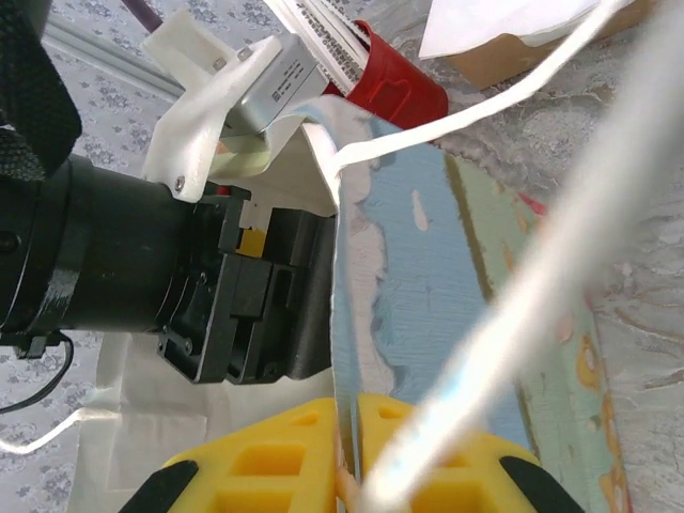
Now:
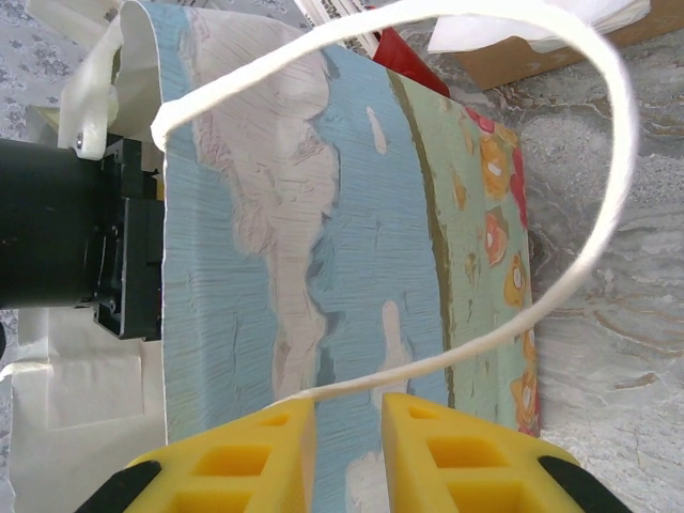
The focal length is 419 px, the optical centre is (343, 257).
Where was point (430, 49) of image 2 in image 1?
[422, 55]
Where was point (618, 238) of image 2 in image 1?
[633, 231]
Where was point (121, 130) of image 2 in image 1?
moved
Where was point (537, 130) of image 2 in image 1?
[538, 125]
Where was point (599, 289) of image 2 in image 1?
[617, 284]
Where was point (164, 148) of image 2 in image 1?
moved
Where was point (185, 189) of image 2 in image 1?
moved
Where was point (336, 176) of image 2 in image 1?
moved
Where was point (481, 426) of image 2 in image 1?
on the gripper
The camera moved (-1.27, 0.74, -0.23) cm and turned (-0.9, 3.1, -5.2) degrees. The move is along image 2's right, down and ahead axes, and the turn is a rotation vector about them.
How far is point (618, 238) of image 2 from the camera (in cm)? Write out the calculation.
Same point in image 1: (633, 231)
Lens distortion: small
Without the rotation = (633, 231) rotated by (0.9, -3.1, 5.2) degrees = (602, 250)
Shift in x = 602 − 618 = -16 px
Pixels from centre = 602 − 343 = 259 px
Depth = (focal length × move right − pixels from centre × move ahead) / shift = (419 × (-1.27) − 259 × (-0.23)) / (-16) = (-532.13 − (-59.57)) / (-16) = -472.56 / (-16) = 29.5 cm
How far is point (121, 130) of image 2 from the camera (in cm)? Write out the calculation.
Same point in image 1: it moved, so can't triangulate
Depth ≈ 14.5 cm
